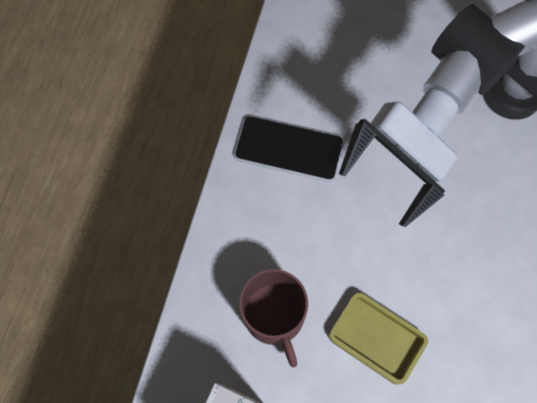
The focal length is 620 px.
[request] How far does the tray @ (x=378, y=338) lie from the point of view of this shot?
[reply] 84.6 cm
[request] How far does the phone @ (x=289, y=149) lie from the point of view of this shot?
[reply] 92.7 cm
[request] How far does the mug @ (x=274, y=309) lie from the point of view of this shot?
[reply] 85.8 cm
[request] How far does the spot at pixel (x=391, y=329) lie from the point of view of this shot?
[reply] 84.9 cm
[request] How far does the spot at pixel (x=211, y=284) lie from the point of view of this shot?
[reply] 87.4 cm
[request] How far does the spot at pixel (x=122, y=361) lie from the point of view of this shot?
[reply] 143.6 cm
[request] In this picture, how far from the camera is the spot at pixel (x=143, y=18)?
[reply] 171.9 cm
